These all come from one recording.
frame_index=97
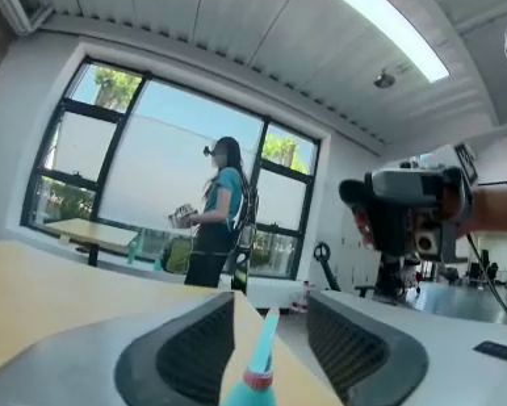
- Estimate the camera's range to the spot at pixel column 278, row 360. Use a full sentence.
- From the viewpoint of this photo, the spot at pixel column 278, row 360 is 0.39 meters away.
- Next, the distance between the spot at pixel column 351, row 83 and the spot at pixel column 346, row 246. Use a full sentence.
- The estimated distance from the spot at pixel column 346, row 246 to the spot at pixel column 351, row 83 is 1.98 meters.
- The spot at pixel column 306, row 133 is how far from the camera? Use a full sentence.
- From the viewpoint of this photo, the spot at pixel column 306, row 133 is 2.88 meters away.
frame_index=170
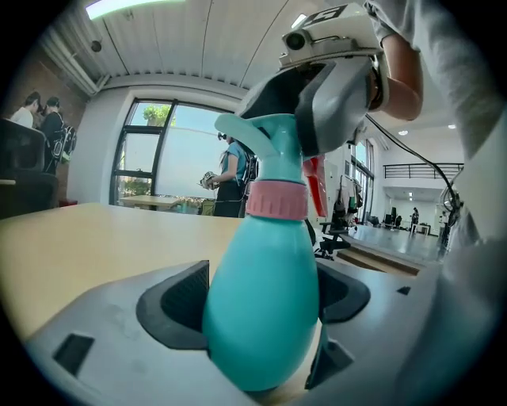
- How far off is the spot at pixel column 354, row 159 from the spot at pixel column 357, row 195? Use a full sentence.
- The vector from the spot at pixel column 357, row 195 to the spot at pixel column 354, row 159 has a length of 2.09 meters.
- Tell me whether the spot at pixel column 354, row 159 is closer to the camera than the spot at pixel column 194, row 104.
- no
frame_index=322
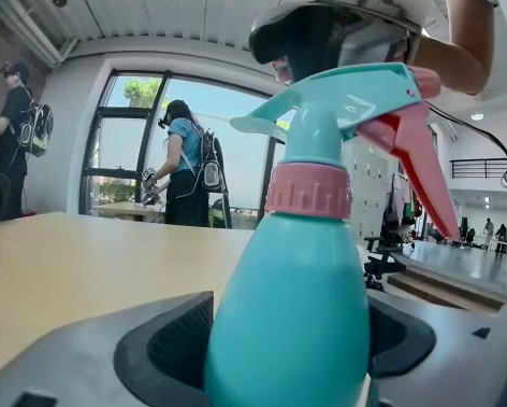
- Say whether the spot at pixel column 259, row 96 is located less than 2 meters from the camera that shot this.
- no
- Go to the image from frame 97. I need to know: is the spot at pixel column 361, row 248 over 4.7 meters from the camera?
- no
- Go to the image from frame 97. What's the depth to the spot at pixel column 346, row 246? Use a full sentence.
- The depth at the spot at pixel column 346, row 246 is 2.18 meters.
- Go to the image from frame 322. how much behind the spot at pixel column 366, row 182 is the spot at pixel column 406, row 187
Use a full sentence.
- The distance from the camera to the spot at pixel column 406, row 187 minus the distance to the spot at pixel column 366, row 182 comes out to 0.33 meters.
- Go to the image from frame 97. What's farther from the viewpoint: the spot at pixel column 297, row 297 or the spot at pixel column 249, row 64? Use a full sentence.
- Between the spot at pixel column 249, row 64 and the spot at pixel column 297, row 297, the one that lies farther from the camera is the spot at pixel column 297, row 297.
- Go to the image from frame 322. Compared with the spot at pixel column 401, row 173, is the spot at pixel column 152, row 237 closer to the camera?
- yes
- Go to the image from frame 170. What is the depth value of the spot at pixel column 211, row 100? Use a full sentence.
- From the lens, the spot at pixel column 211, row 100 is about 1.78 meters away.
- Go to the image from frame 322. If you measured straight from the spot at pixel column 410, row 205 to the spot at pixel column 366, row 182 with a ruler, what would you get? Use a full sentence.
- The 3D distance between the spot at pixel column 410, row 205 and the spot at pixel column 366, row 182 comes to 1.48 meters.
